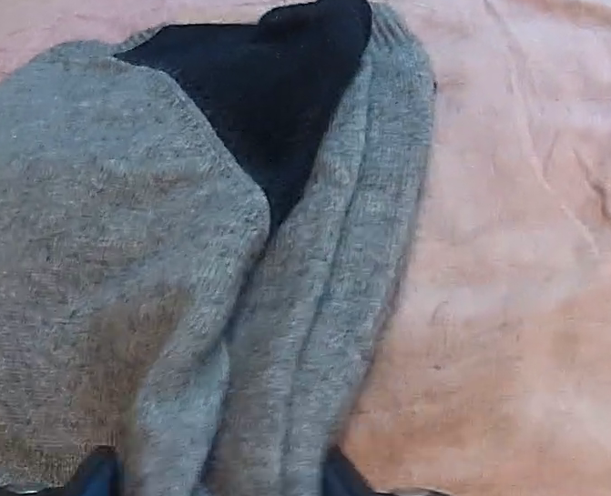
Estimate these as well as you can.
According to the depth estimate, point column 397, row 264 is 19 cm from the camera.
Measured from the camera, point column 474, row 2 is 31 cm away.
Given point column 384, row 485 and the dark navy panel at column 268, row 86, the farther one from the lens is the dark navy panel at column 268, row 86.
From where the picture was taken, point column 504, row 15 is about 30 cm away.
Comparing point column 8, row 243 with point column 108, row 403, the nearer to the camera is point column 108, row 403.
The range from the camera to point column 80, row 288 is 19 cm.
